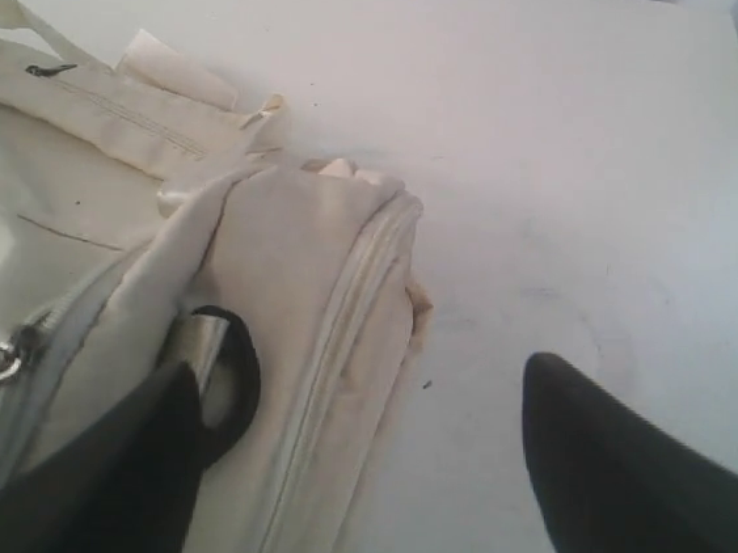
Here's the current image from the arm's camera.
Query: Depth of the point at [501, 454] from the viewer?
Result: about 3.9 inches
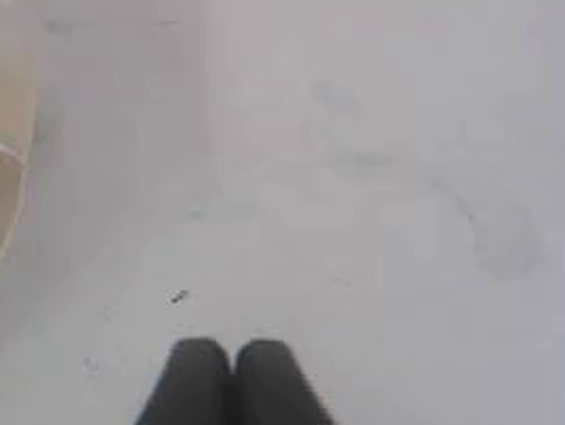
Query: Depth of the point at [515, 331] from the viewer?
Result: about 14.2 inches
